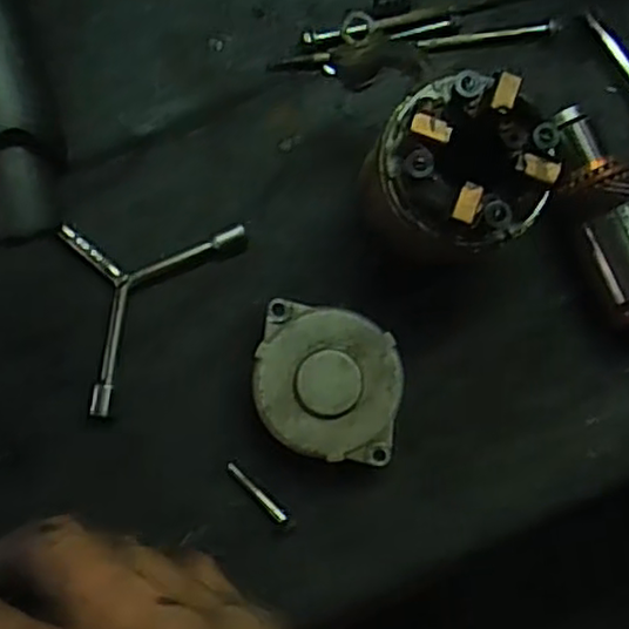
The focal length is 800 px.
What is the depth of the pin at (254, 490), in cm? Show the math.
Opposite edges: (227, 463), (288, 524)
True size ≈ 4.6 cm
Size in pixels = √((288 − 227)² + (524 − 463)²) = 86 px
Depth = focal length × true size ÷ size in pixels = 800 × 4.6 ÷ 86 = 42.8 cm
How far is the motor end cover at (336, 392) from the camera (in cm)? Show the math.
Opposite edges: (327, 306), (327, 462)
True size ≈ 8.2 cm
Size in pixels = 462 − 306 = 156 px
Depth = focal length × true size ÷ size in pixels = 800 × 8.2 ÷ 156 = 42.1 cm
